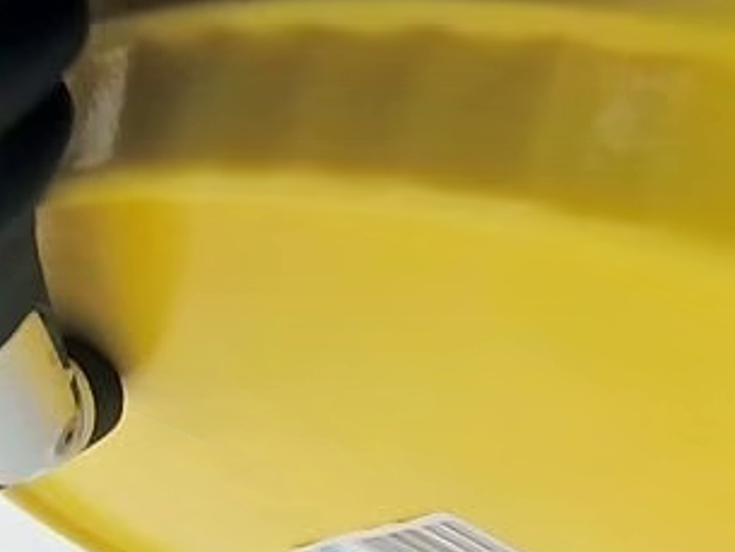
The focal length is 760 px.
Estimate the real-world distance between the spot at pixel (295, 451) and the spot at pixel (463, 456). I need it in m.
0.030 meters.
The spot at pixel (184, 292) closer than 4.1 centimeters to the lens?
No.
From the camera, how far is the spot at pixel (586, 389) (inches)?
3.9 inches.
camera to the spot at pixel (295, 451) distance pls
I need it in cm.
13.1 centimeters.
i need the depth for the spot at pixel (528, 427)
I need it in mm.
108 millimeters.
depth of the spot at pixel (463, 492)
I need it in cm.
12.9 centimeters.
